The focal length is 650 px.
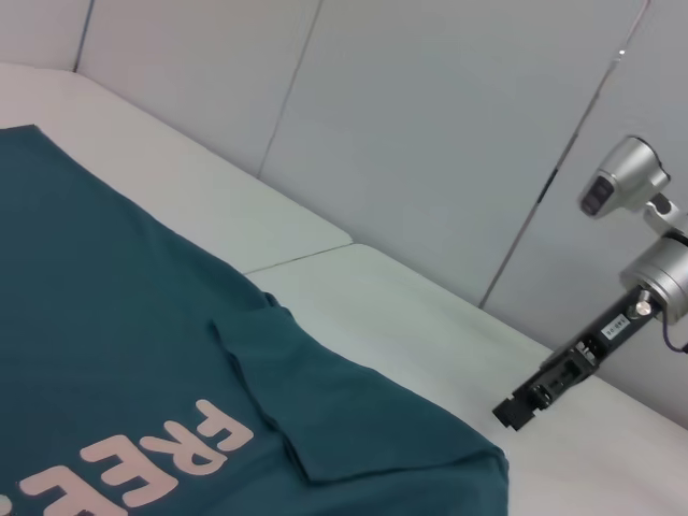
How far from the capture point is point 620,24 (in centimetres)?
74.8

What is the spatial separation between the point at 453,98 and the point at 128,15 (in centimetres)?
54.6

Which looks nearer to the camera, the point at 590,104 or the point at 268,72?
the point at 590,104

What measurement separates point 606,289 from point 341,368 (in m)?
0.412

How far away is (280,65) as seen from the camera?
0.944m

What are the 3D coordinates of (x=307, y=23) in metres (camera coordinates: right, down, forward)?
(-0.040, -0.331, 0.914)

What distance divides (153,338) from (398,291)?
371 millimetres

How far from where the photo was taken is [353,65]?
0.897 m

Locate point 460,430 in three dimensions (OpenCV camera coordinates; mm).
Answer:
(101, 138, 535)

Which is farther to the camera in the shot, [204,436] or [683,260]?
[683,260]

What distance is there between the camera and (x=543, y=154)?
2.660ft

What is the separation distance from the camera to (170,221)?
716 mm

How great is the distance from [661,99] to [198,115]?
2.114ft

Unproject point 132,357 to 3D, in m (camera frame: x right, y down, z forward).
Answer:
(-0.145, 0.068, 0.469)

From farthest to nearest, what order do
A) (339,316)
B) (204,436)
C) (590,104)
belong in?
(590,104), (339,316), (204,436)

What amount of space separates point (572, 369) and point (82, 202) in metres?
0.487

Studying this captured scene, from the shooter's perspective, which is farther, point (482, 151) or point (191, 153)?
point (191, 153)

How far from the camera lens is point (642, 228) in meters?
0.778

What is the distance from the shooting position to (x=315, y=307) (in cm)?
66.9

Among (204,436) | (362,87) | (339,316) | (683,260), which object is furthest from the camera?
(362,87)

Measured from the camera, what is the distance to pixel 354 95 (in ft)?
2.966

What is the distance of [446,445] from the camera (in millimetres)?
513

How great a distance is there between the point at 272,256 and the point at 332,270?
0.255 feet
